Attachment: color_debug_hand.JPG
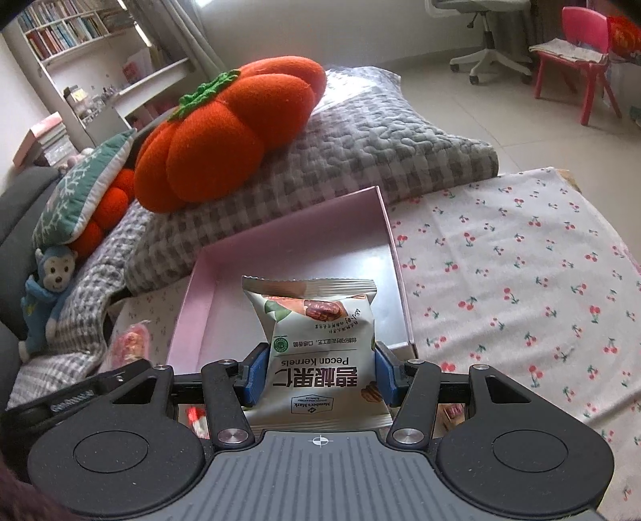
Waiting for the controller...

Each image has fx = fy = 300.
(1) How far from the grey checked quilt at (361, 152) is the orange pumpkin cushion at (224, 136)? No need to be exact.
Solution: 7 inches or so.
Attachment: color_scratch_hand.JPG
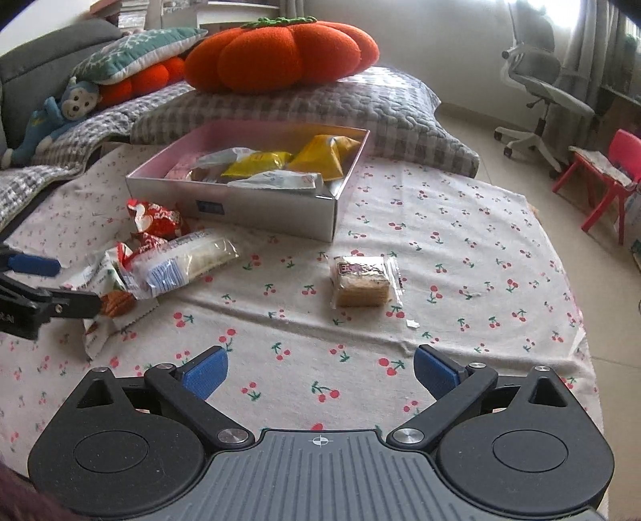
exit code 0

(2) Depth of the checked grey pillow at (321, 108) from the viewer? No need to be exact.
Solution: Estimated at 16 inches.
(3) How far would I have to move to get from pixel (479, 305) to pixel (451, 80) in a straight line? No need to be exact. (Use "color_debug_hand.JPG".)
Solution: Looks like 67 inches.
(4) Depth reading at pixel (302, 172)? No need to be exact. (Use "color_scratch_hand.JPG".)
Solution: Estimated at 12 inches.
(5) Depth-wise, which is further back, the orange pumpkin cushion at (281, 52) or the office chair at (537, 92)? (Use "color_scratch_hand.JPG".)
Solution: The office chair, by depth.
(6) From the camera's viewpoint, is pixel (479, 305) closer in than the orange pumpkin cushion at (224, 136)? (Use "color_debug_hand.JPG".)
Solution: Yes
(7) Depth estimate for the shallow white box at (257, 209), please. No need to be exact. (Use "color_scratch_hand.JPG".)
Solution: 10 inches, roughly.
